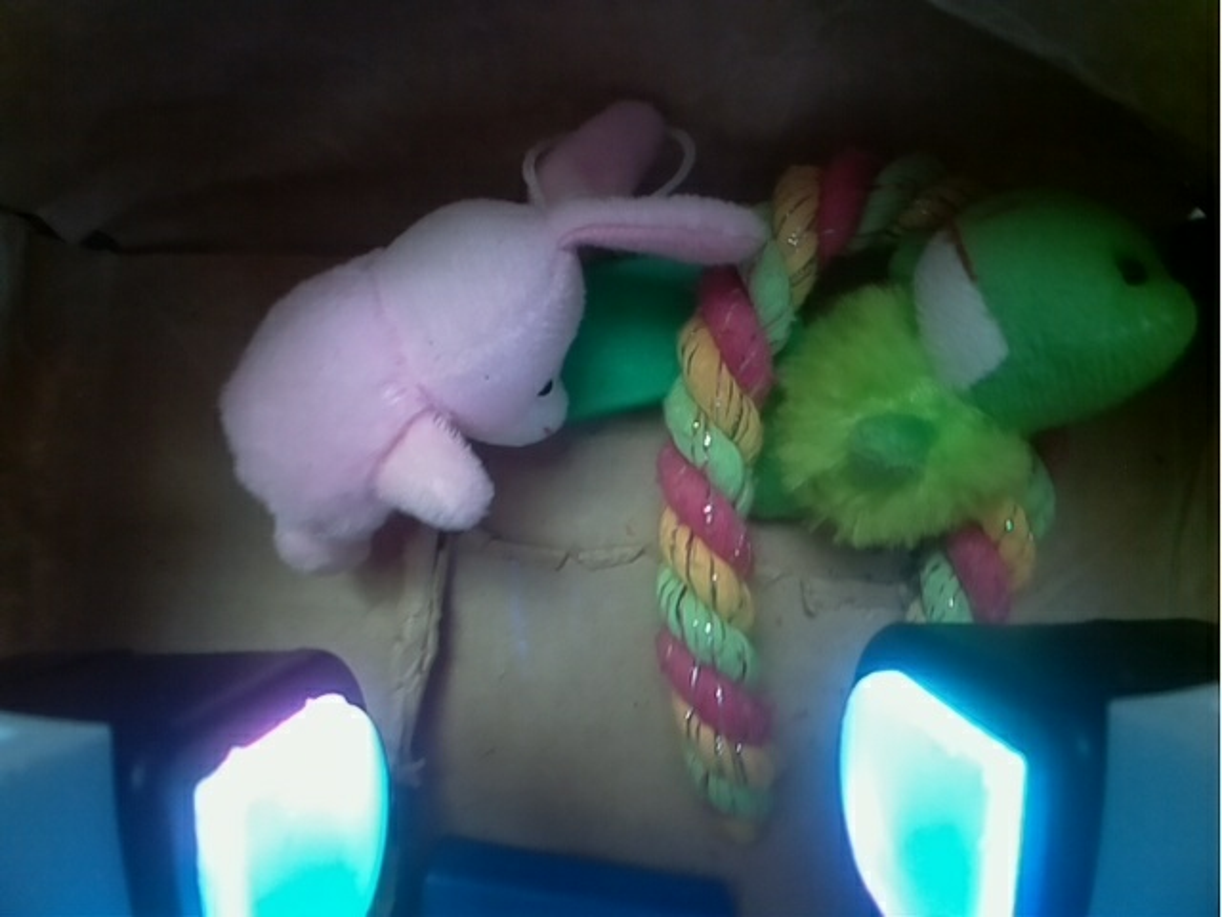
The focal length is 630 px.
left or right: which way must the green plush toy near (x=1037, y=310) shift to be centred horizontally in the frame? left
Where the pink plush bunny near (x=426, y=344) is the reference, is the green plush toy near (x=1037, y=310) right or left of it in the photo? right
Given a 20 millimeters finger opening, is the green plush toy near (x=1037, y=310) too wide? yes
